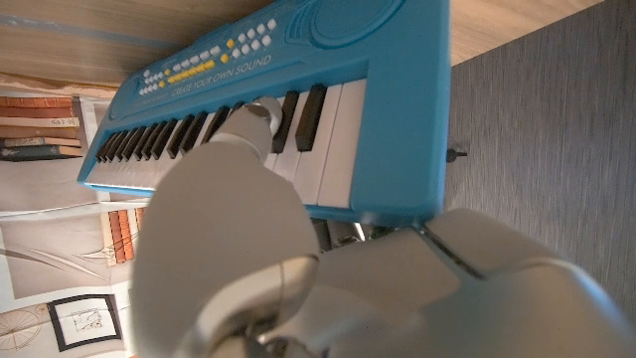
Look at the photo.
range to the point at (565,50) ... 0.970 m
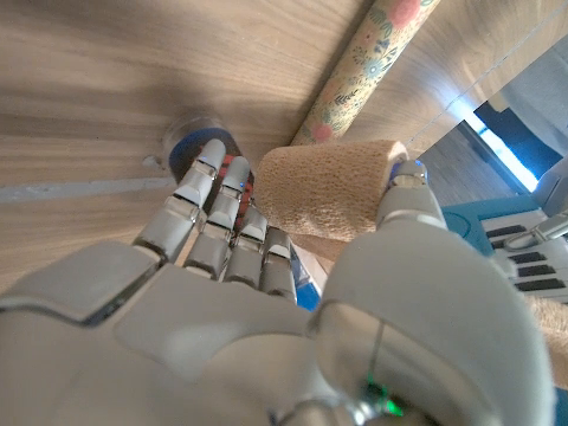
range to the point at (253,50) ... 0.216 m
